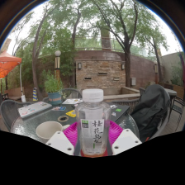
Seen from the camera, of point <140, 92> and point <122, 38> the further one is point <122, 38>.
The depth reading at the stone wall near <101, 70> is 3.2 m.
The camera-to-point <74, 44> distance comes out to 2.8 m.
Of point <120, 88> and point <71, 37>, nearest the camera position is point <71, 37>.
